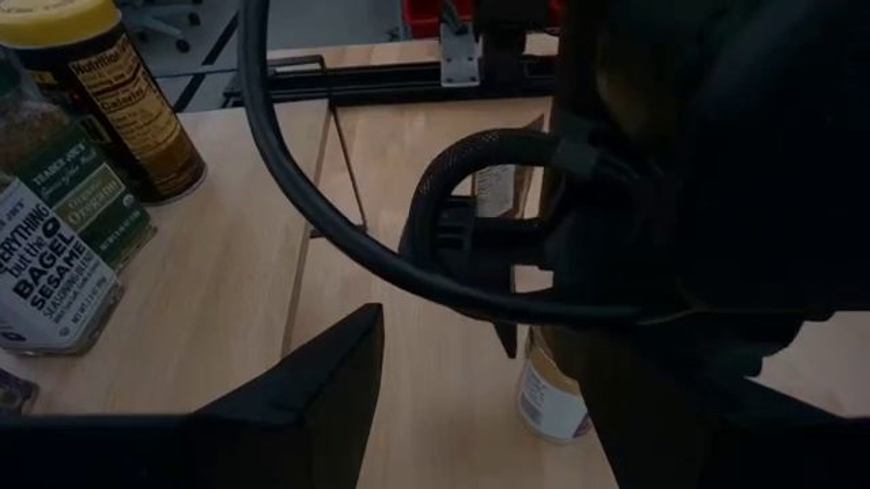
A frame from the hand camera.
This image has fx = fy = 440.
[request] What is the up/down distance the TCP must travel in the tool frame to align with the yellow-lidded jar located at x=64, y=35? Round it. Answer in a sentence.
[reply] In the end effector frame, the vertical misalignment between the approach axis and the yellow-lidded jar located at x=64, y=35 is 3 inches up.
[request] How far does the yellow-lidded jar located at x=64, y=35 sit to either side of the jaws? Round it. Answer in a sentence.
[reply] Compared with the fingertips, the yellow-lidded jar located at x=64, y=35 sits off to the side by 7 inches left.
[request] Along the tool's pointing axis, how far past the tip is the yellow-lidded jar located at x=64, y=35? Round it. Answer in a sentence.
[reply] The fingertips would draw level with the yellow-lidded jar located at x=64, y=35 after a forward move of 5 inches.
